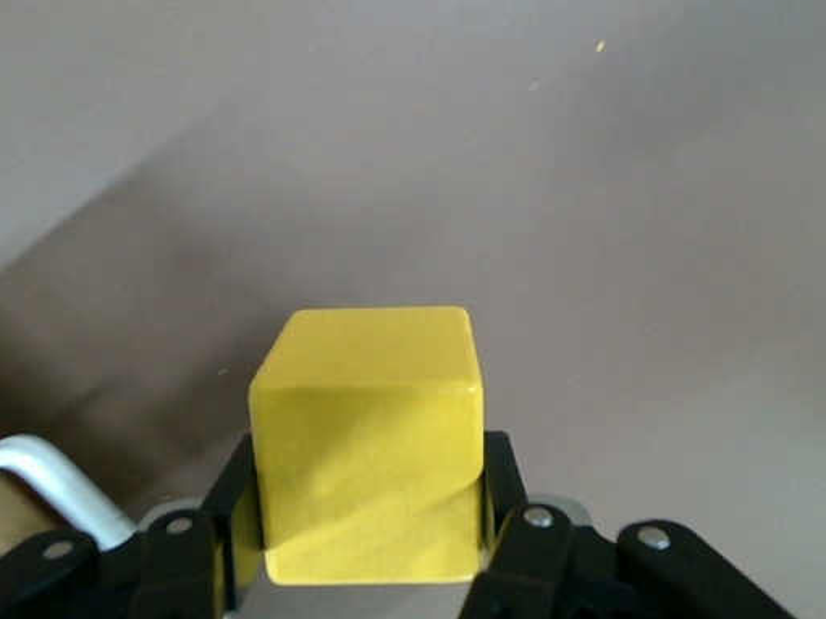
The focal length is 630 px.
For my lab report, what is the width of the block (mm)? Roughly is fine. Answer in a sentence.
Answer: The physical width of the block comes out to 50 millimeters.
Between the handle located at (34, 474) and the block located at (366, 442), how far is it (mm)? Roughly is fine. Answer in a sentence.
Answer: The block and the handle are 198 millimeters apart.
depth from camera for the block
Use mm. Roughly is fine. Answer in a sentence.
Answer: The distance from the camera to the block is 136 millimeters.
